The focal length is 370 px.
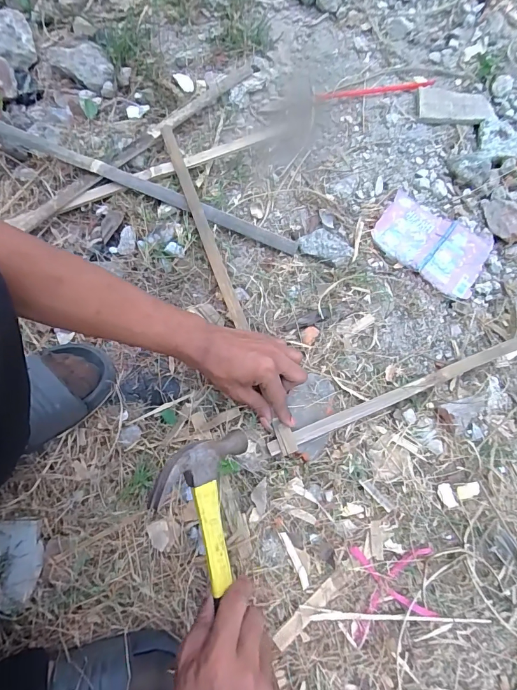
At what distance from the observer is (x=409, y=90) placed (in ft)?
1.917

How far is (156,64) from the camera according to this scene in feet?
1.973

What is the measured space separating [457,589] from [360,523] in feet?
0.383

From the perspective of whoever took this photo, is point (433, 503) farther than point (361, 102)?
No

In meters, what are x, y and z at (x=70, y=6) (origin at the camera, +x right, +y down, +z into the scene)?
(-0.333, -0.598, 0.653)

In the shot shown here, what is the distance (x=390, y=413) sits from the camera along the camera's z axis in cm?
44.6

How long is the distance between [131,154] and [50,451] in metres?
0.440

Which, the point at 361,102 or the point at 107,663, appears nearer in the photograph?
the point at 107,663

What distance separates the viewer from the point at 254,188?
0.550m

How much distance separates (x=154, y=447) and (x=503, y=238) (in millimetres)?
542

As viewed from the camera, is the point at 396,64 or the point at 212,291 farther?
the point at 396,64

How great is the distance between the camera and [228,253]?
1.702 ft

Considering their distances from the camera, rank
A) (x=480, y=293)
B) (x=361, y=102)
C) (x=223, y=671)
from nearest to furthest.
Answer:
1. (x=223, y=671)
2. (x=480, y=293)
3. (x=361, y=102)

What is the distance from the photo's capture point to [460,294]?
1.627 feet

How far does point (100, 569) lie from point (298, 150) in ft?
2.012

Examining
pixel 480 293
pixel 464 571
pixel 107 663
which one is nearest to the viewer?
pixel 107 663

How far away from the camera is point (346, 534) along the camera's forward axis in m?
0.416

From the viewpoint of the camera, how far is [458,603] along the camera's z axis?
393 millimetres

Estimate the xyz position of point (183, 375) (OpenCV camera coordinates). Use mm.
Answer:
(-98, 40, 484)

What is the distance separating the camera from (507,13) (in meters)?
0.584

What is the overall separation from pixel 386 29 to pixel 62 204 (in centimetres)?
59.2

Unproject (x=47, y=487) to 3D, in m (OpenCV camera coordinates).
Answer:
(-0.260, 0.175, 0.454)

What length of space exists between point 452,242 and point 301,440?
0.346m
